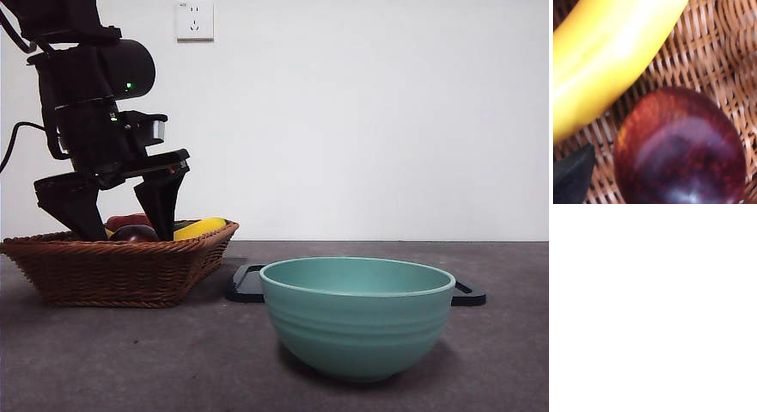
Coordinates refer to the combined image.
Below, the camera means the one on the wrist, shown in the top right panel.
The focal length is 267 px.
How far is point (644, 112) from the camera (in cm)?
11.0
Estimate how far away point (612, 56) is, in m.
0.114
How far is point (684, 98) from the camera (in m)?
0.113
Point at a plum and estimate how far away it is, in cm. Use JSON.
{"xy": [681, 157], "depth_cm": 10.0}
